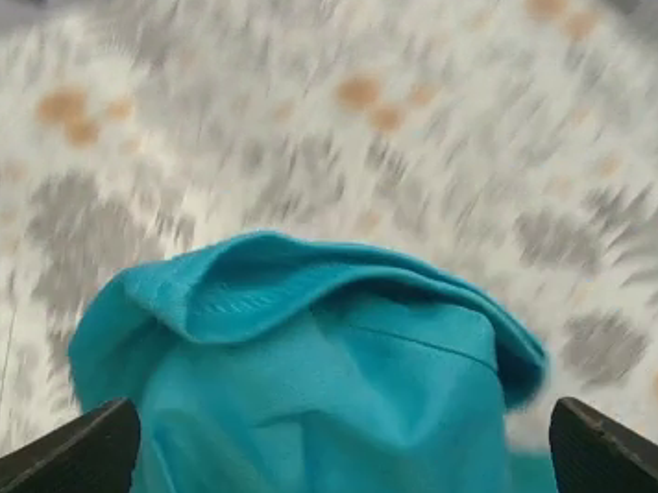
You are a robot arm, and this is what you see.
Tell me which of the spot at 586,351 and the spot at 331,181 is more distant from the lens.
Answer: The spot at 331,181
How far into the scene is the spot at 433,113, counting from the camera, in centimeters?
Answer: 59 cm
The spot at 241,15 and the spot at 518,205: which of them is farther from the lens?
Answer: The spot at 241,15
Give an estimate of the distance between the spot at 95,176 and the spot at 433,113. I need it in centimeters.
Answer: 27 cm
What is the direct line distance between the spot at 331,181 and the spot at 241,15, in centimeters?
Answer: 20 cm
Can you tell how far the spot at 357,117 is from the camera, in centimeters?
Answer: 60 cm
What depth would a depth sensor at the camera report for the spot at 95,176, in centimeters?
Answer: 59 cm
